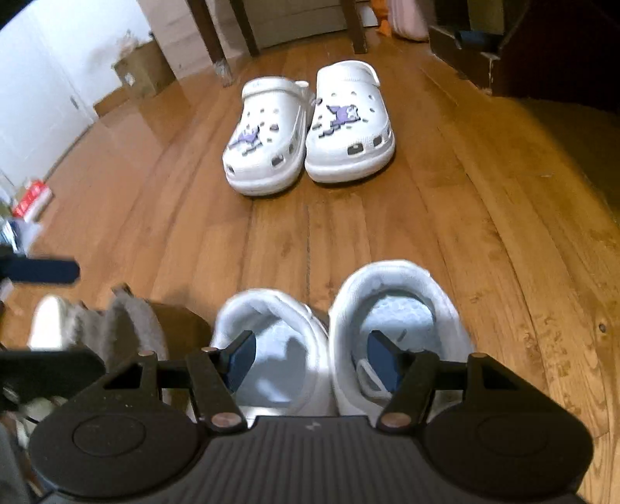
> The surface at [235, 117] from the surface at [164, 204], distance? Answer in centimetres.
~24.7 cm
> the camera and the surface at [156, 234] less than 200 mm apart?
no
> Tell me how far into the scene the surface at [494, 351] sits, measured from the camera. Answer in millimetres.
170 mm or so.
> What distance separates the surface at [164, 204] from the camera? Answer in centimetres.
Depth: 38.8 cm.
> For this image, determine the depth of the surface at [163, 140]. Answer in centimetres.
Estimated at 56.3 cm.
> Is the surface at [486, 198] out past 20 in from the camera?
no
